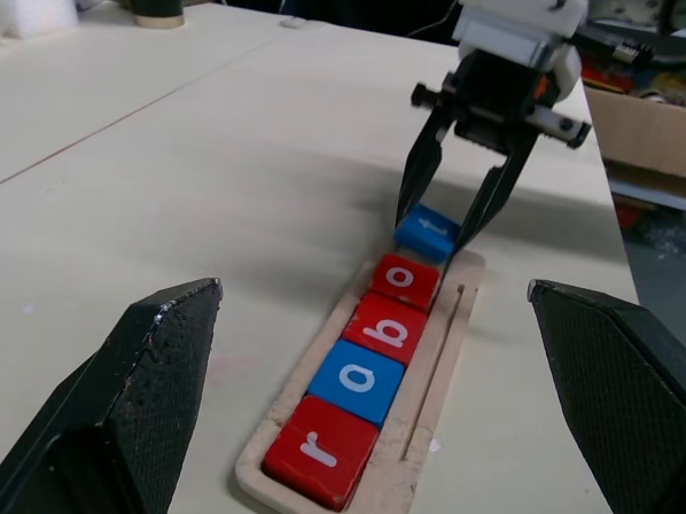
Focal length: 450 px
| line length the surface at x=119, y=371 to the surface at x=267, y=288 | 0.165 m |
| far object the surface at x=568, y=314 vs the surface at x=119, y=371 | the surface at x=568, y=314 |
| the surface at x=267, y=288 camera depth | 0.227 m |
